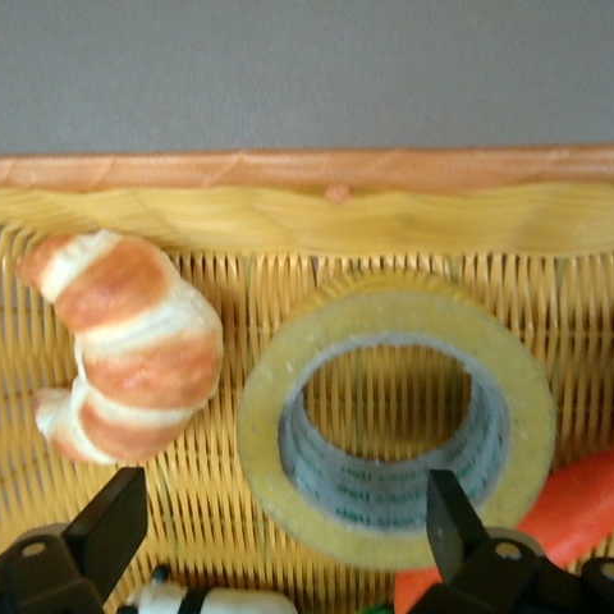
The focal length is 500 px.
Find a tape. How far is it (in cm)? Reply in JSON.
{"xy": [354, 508], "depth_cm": 19.9}
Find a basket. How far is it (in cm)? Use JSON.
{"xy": [587, 246], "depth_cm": 19.3}
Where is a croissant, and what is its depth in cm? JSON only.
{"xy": [147, 331], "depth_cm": 17.9}
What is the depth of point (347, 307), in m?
0.166
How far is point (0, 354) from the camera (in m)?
0.204
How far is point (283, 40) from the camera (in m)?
0.197
